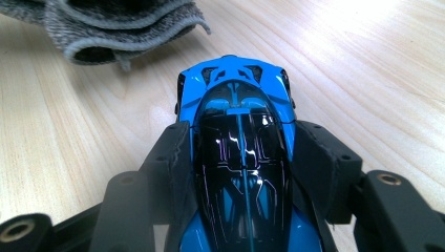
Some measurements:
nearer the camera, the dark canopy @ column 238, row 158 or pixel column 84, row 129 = The dark canopy @ column 238, row 158
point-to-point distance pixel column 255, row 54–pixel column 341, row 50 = 7 cm
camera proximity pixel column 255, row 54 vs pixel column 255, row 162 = Pixel column 255, row 162
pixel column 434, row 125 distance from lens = 14 cm
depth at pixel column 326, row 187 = 7 cm
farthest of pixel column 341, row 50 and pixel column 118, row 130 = Pixel column 341, row 50
